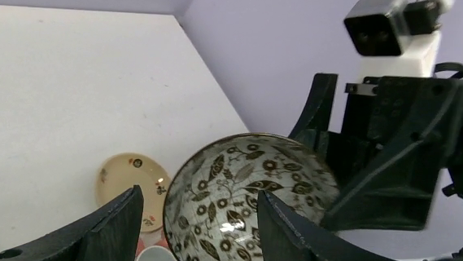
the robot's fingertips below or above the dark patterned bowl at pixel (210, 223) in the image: above
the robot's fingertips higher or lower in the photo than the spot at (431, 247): higher
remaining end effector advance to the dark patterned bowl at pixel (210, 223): 1.5 inches
